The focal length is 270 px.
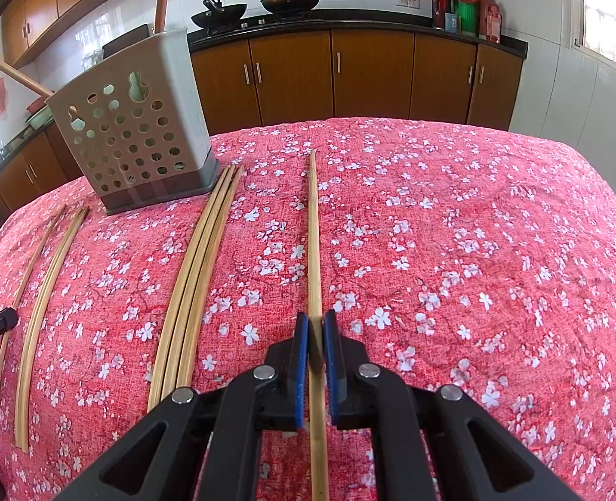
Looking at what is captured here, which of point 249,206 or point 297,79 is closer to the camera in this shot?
point 249,206

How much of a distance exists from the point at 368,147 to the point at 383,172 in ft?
0.163

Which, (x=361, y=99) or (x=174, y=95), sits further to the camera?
(x=361, y=99)

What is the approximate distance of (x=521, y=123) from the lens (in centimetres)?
109.8

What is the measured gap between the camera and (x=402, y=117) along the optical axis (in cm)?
125.9

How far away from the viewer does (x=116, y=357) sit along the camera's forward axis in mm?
118

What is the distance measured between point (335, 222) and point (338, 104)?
127.3 centimetres

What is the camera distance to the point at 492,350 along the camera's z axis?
105 millimetres

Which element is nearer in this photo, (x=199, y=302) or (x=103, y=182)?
(x=199, y=302)

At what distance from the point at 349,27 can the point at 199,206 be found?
1237 mm

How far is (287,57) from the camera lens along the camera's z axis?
1.008 m

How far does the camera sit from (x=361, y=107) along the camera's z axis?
1221 millimetres

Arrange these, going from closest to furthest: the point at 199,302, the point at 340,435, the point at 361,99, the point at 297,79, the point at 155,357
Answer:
the point at 340,435 < the point at 155,357 < the point at 199,302 < the point at 297,79 < the point at 361,99

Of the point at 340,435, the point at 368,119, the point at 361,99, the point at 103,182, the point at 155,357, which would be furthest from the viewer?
the point at 361,99

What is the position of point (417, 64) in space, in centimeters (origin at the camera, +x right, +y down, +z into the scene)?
(54.1, -94.5, 101.7)

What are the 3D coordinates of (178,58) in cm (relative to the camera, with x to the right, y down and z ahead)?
(-9.6, -14.0, 14.0)

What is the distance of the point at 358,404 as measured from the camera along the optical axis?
0.063 metres

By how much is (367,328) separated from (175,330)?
10.2cm

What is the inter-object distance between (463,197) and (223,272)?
19.2 cm

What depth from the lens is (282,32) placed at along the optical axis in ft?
2.966

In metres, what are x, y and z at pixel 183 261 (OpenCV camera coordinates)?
(-0.084, 0.007, 0.165)

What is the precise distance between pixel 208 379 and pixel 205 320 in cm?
3.5

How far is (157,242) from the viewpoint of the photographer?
179mm
